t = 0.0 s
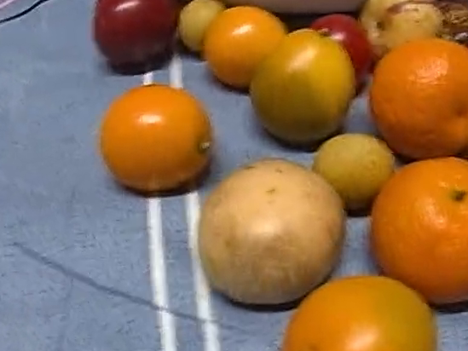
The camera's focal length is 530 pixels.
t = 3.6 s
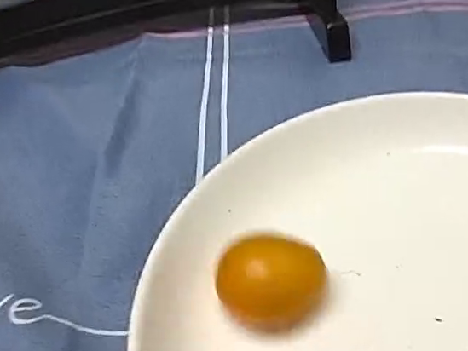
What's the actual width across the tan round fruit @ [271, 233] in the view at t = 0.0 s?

42 mm

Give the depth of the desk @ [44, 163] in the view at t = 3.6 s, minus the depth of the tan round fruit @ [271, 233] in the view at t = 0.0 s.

151 mm

